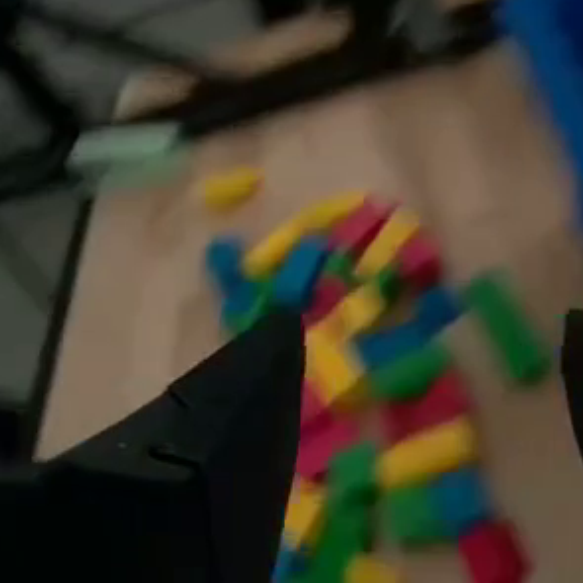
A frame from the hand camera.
<question>Gust hitting the green block at (489, 297) on its centre-facing side: would it move right or left in the photo?</question>
<answer>Right</answer>
<question>To drag a selection box from the center of the green block at (489, 297) to the center of the yellow block at (439, 447) in top-origin pixel coordinates, would the y displacement be positive or negative?</question>
<answer>Positive</answer>
<question>Suppose another picture is butted against this photo's left edge. Is the blue block at (457, 493) nearer that shared border than the opposite edge?</question>
<answer>No</answer>
